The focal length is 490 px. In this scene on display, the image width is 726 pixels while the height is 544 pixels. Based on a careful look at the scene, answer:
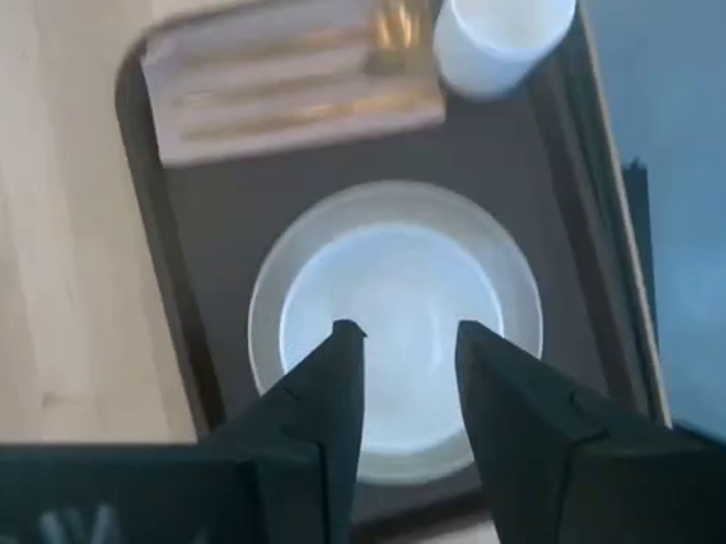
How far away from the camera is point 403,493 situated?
1.298ft

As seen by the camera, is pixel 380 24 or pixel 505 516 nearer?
pixel 505 516

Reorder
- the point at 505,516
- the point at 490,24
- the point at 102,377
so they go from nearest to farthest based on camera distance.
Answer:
the point at 505,516 → the point at 490,24 → the point at 102,377

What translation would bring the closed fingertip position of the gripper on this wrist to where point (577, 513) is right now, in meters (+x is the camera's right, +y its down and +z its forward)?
(0.018, 0.011, -0.050)

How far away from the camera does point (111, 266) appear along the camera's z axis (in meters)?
0.386

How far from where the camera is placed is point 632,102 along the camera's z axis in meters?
1.334

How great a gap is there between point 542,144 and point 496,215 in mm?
74

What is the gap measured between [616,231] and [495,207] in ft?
0.335

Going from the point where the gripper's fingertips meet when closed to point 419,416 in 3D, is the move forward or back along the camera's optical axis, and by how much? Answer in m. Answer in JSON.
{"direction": "forward", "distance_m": 0.211}

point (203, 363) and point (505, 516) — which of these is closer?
point (505, 516)

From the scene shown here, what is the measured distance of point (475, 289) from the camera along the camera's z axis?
335 millimetres

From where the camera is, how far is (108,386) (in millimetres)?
382

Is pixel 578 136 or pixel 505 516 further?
pixel 578 136

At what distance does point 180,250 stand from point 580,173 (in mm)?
336

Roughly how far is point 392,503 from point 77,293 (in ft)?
1.001

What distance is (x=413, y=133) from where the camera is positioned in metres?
0.411

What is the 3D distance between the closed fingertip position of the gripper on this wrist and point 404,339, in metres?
0.267

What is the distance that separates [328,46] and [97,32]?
0.192 metres

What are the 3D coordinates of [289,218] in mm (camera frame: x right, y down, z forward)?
(-61, -44, 399)

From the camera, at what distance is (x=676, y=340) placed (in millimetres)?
1296

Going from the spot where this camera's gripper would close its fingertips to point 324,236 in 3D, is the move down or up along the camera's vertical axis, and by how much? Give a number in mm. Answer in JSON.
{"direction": "up", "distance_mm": 46}

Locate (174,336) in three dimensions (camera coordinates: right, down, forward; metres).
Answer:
(-0.149, 0.051, 0.380)

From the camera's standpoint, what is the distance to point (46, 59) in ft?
1.281

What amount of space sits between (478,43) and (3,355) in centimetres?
42.9

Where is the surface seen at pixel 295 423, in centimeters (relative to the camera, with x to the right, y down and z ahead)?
(-0.9, 2.0, 6.4)

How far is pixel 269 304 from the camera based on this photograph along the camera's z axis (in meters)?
0.371

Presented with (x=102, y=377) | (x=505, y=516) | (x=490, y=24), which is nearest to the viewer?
(x=505, y=516)
